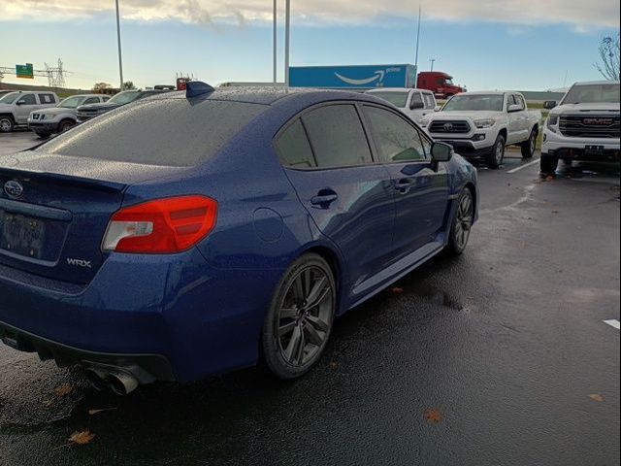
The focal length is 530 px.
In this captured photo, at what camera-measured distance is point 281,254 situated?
2764mm

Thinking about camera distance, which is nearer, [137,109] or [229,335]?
[229,335]

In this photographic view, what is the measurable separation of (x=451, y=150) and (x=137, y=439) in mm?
3318

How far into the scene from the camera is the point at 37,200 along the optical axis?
257 centimetres

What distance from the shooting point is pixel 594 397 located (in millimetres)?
2938

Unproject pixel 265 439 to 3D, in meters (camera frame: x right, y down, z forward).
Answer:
(-0.22, 1.03, 2.64)

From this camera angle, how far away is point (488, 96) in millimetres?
13938

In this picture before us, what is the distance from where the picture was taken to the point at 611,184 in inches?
52.2

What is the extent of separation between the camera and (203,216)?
2.46m

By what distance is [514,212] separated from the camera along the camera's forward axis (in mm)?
7785

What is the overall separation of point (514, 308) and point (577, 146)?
174 inches

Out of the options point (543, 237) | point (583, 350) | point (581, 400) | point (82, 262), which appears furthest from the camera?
point (543, 237)

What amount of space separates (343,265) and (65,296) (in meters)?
1.61

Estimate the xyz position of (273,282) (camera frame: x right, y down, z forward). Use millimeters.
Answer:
(-194, 259, 2750)

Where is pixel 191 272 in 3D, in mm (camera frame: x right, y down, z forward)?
(-532, 176, 2369)

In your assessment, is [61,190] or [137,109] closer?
[61,190]

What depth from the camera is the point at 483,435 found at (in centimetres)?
264

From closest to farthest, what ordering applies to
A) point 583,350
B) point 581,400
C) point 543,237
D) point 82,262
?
point 82,262 → point 581,400 → point 583,350 → point 543,237

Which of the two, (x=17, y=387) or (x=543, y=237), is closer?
(x=17, y=387)

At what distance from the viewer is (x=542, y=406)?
286 cm

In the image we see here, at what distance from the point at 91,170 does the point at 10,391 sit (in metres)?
1.45

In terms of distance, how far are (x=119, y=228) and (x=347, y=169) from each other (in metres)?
1.59

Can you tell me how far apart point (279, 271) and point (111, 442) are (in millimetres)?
1172
